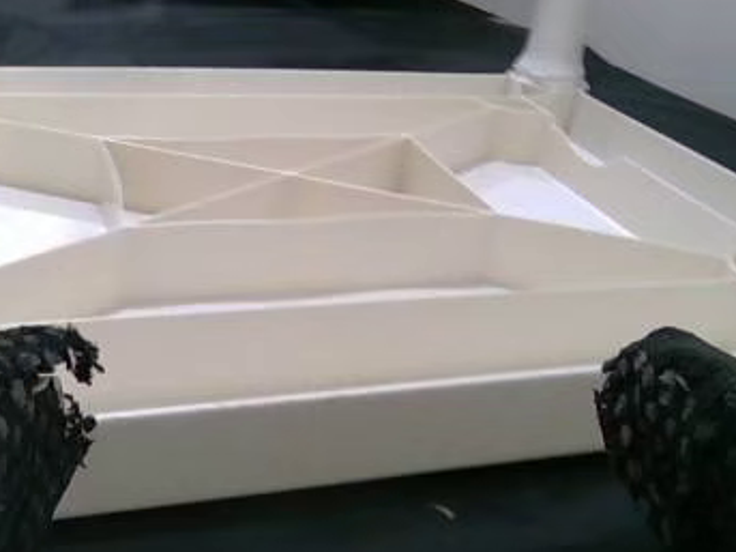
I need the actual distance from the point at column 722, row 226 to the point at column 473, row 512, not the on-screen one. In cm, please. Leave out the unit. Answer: 24.2
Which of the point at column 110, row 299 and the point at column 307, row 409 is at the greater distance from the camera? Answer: point at column 110, row 299
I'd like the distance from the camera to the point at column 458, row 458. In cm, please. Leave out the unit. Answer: 27.4
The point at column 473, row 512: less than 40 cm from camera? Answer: yes
